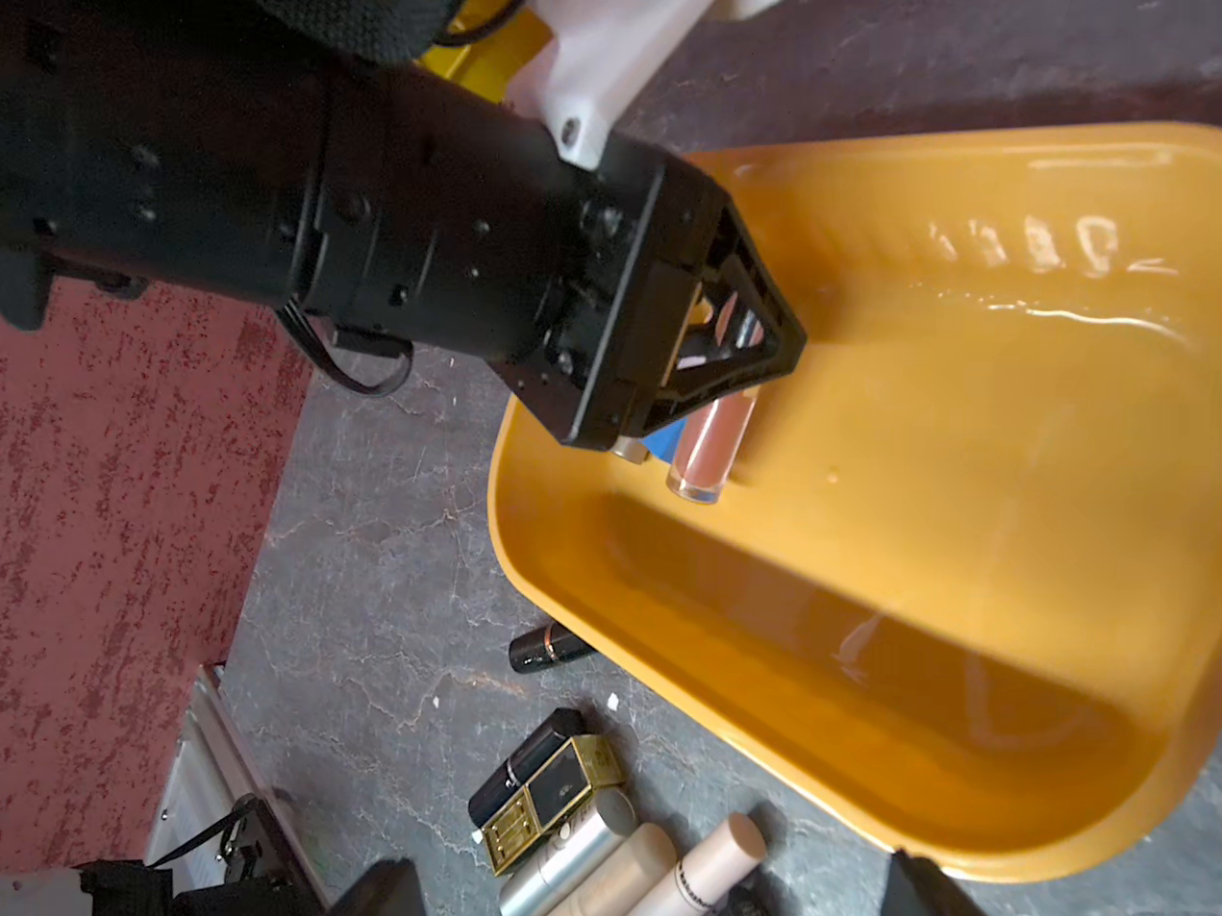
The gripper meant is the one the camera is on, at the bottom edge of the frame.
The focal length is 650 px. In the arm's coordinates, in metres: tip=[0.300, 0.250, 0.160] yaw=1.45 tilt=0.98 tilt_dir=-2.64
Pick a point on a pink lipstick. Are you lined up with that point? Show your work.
Pink lipstick: pixel (717, 442)
Where the gripper would land if it went straight down: (871, 836)
Error right in the picture ≈ -0.069 m
Error up in the picture ≈ 0.127 m
Picture right, in the arm's axes = (cos(yaw), sin(yaw)) = (cos(1.45), sin(1.45)) = (0.121, 0.993)
Picture up, in the arm's axes = (-sin(yaw), cos(yaw)) = (-0.993, 0.121)
Move = error right × picture right + error up × picture up = -0.069 × (0.121, 0.993) + 0.127 × (-0.993, 0.121) = (-0.134, -0.053) m
New position = tip + move = (0.300, 0.250) + (-0.134, -0.053) = (0.166, 0.197) m
Length of the move = √((-0.134)² + (-0.053)²) = 0.144 m
Lined up (within 0.02 m)? 0.144 ≥ 0.02, so no
